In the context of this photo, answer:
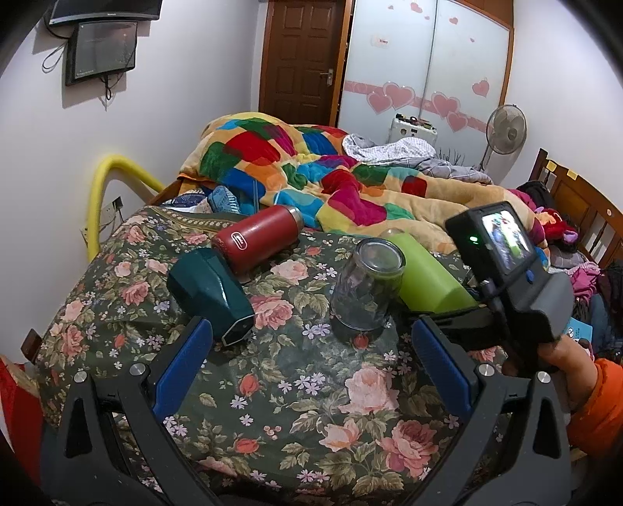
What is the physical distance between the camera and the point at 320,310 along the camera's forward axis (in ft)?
0.881

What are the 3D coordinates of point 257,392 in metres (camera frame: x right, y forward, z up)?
(-0.051, 0.192, -0.132)

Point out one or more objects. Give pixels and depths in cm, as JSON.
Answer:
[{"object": "patchwork quilt", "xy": [312, 171], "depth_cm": 76.9}]

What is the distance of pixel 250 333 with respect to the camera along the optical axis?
0.785 ft

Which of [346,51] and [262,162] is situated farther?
[346,51]

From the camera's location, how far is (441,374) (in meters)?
0.077

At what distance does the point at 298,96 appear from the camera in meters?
2.263

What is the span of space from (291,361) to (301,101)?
2724 millimetres

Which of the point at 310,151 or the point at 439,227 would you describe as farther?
the point at 310,151

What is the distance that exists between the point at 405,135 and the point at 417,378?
1.775 m

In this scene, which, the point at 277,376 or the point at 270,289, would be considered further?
the point at 270,289

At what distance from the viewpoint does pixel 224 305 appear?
7.89 inches

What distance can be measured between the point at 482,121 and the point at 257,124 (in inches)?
80.57

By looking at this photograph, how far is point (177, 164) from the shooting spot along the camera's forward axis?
1.434m

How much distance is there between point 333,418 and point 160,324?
244mm

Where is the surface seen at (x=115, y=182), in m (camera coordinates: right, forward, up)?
(-1.029, 0.894, 0.358)

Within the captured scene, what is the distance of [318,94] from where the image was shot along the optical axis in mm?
2211

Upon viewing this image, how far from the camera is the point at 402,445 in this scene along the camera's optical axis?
0.154 metres
